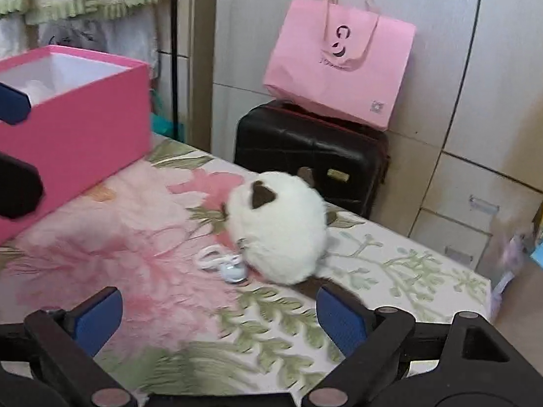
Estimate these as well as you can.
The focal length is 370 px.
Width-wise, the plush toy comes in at 2.8 inches.
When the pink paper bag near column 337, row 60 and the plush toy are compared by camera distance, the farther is the pink paper bag.
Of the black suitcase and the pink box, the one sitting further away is the black suitcase.
